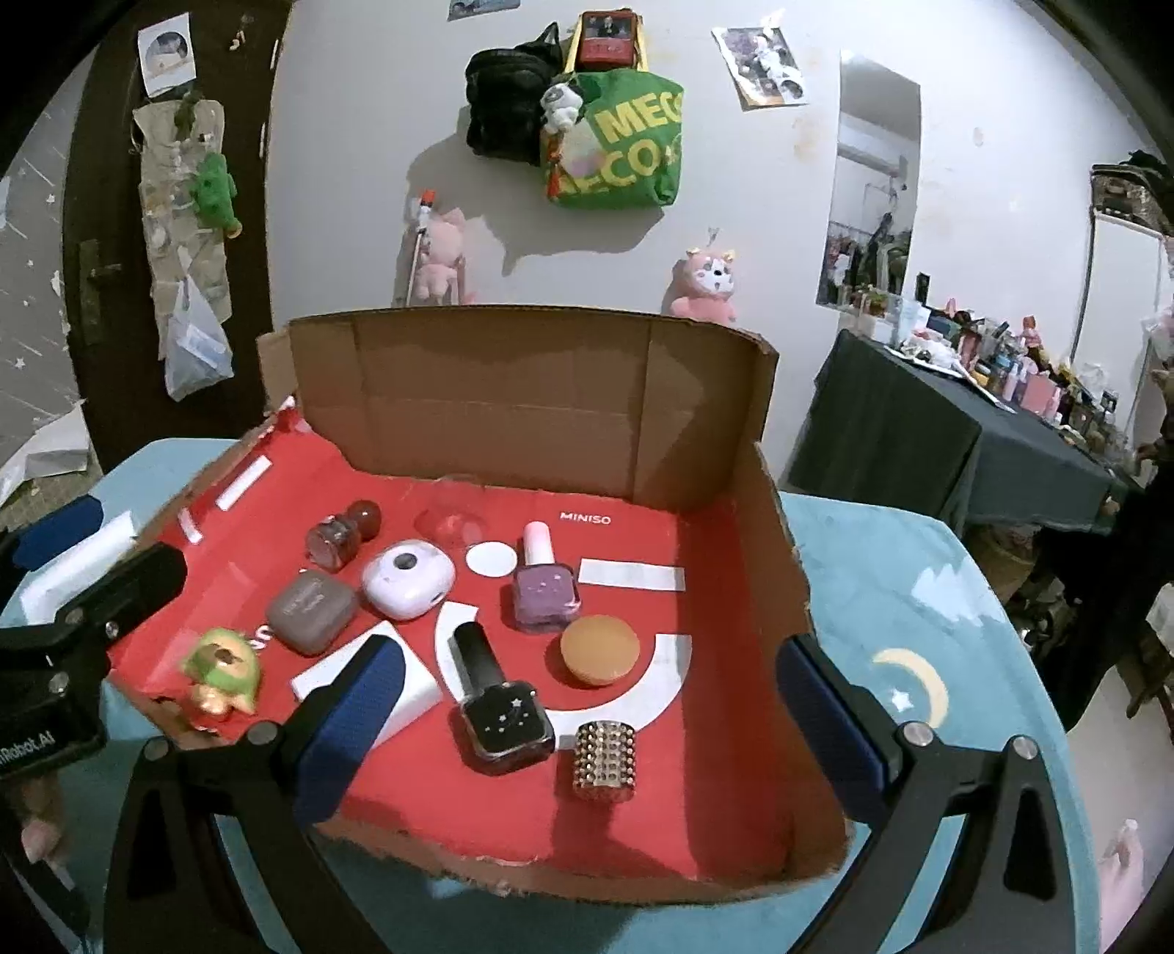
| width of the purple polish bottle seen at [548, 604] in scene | 3.2 centimeters |
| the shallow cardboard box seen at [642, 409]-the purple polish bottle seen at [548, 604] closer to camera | The purple polish bottle |
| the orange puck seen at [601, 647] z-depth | 20.7 centimeters |
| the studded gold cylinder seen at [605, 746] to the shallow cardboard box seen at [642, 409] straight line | 20.8 centimeters |
